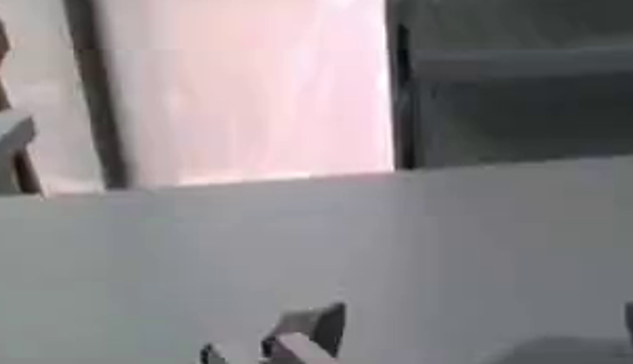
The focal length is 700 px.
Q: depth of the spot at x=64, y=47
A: Estimated at 66.8 in.
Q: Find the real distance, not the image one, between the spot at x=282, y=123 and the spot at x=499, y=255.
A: 51.7 in or so.
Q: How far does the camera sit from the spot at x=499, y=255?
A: Looks like 15.1 in.
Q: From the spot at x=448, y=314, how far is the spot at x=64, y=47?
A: I get 60.6 in.
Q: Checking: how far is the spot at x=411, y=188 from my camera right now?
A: 18.6 in or so.
